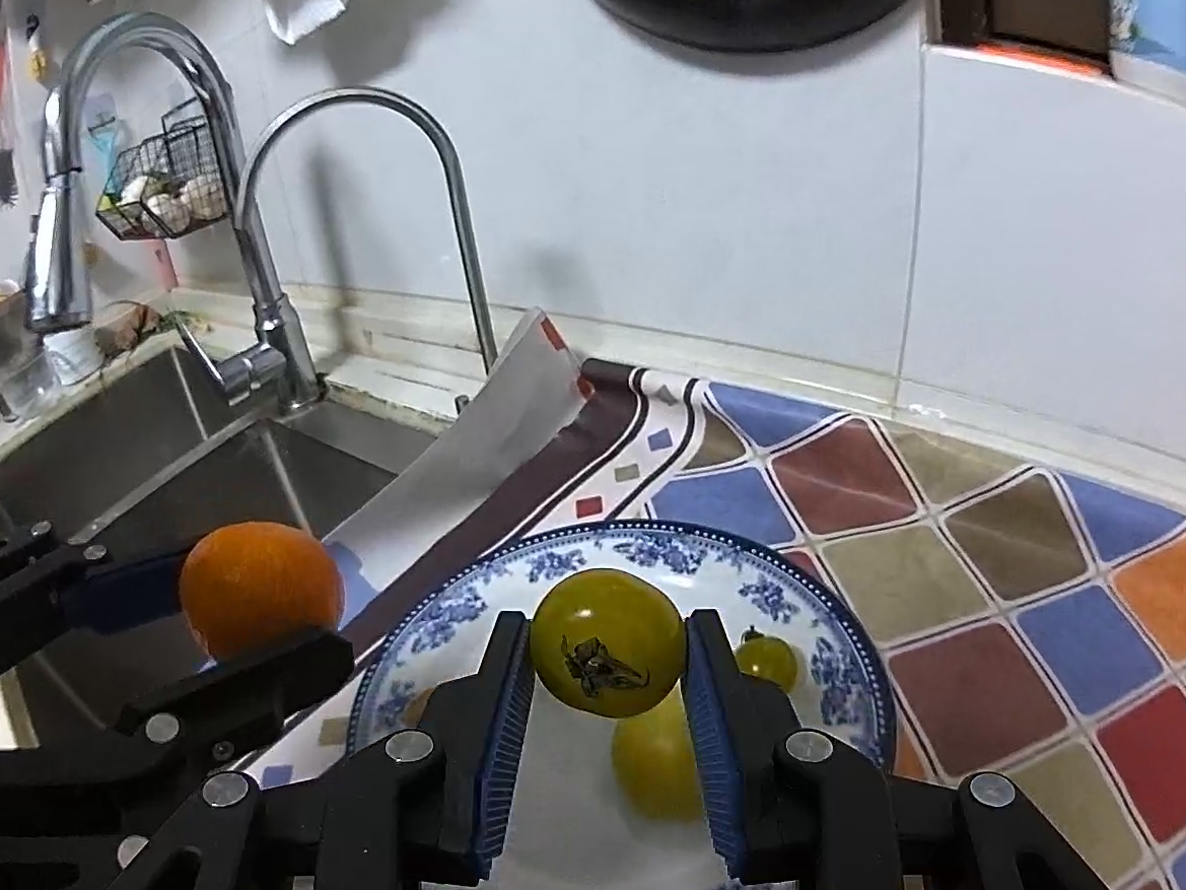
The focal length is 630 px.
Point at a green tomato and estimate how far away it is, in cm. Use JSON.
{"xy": [606, 640], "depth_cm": 11.0}
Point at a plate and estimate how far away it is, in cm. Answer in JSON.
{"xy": [841, 656], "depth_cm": 24.1}
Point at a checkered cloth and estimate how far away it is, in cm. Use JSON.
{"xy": [1054, 574], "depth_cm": 26.9}
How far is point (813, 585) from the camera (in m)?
0.273
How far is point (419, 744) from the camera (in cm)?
7.9
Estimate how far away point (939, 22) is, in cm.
23.5
